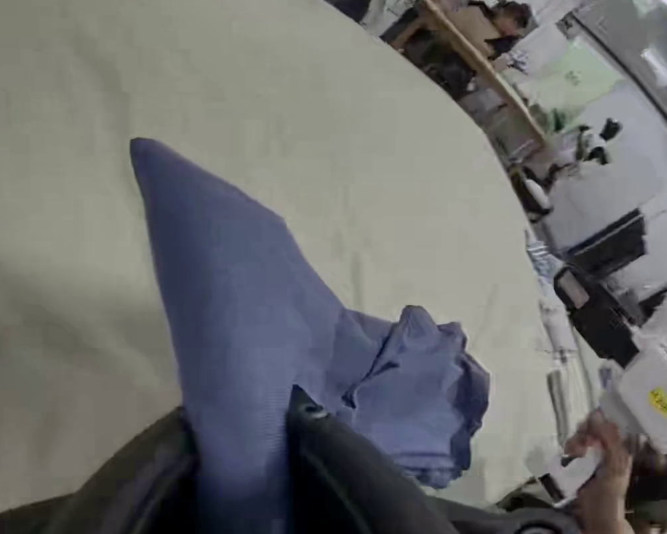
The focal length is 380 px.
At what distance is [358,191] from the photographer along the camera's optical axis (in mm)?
460

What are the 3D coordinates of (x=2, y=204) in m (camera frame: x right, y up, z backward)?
(-0.193, 0.032, -0.162)

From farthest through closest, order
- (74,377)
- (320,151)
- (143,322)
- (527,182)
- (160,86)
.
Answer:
(527,182) > (320,151) > (160,86) > (143,322) > (74,377)

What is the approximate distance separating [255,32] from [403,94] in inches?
18.49

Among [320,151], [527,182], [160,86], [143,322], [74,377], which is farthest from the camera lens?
[527,182]

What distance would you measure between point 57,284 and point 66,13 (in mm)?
278

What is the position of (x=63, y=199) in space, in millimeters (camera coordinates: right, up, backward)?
(-169, 40, -195)

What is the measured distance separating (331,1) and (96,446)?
1626 millimetres

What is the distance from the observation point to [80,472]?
0.494 ft

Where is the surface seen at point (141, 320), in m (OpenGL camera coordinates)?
(-0.115, -0.035, -0.210)

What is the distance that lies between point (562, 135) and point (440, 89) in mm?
3470

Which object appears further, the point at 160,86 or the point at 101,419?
the point at 160,86

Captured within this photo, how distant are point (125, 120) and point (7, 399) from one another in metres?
0.22

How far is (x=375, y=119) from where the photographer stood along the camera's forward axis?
625 mm

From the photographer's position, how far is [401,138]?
26.34 inches

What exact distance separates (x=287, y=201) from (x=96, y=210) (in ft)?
0.60

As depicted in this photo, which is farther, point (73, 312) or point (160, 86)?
point (160, 86)

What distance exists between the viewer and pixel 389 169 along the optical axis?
560 mm

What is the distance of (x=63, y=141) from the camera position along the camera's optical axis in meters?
0.21

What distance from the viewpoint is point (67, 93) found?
8.64 inches

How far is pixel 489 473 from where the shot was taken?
43.5cm

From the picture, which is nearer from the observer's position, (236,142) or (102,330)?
(102,330)

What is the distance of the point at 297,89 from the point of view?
47.6 centimetres
